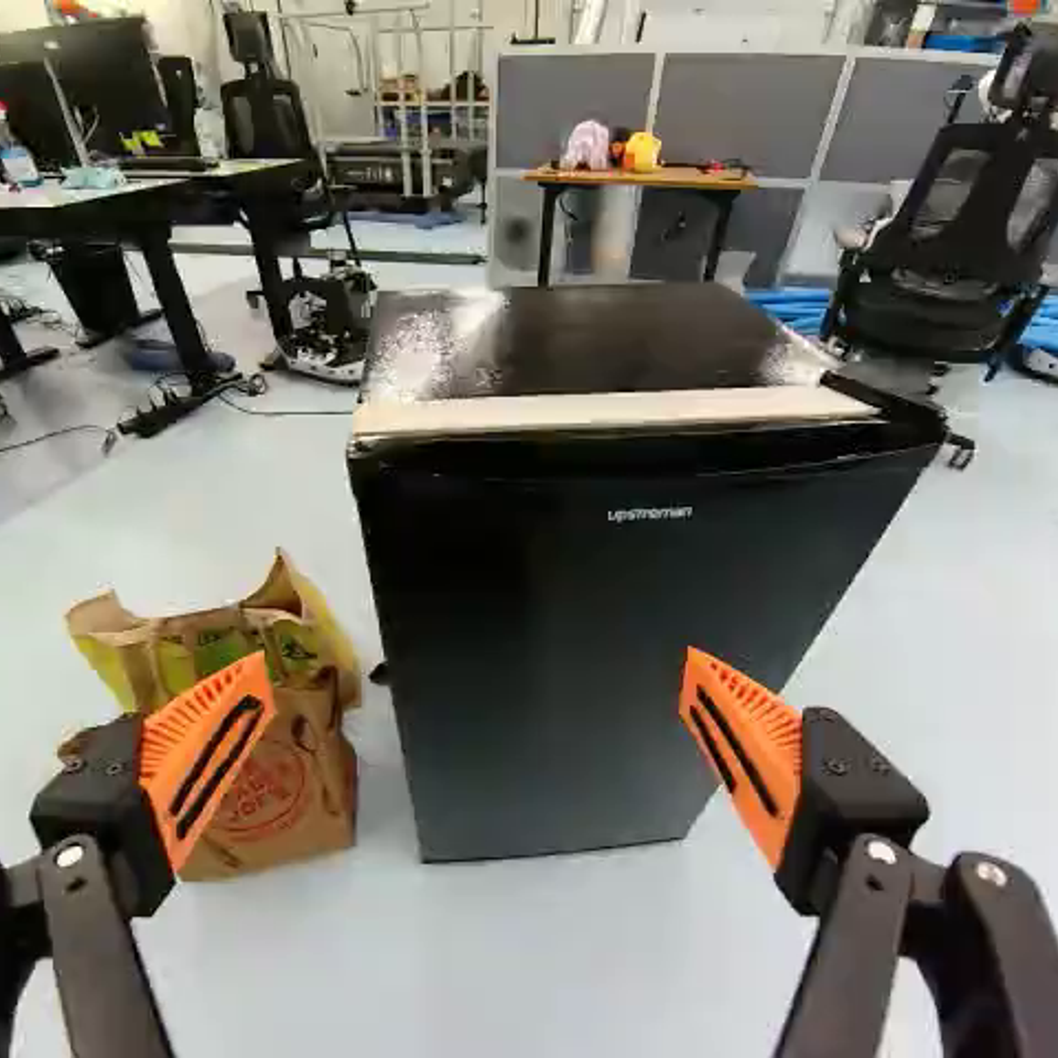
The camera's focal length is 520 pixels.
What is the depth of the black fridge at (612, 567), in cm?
45.4
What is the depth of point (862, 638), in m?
1.21
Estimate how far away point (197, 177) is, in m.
1.54
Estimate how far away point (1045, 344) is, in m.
2.25
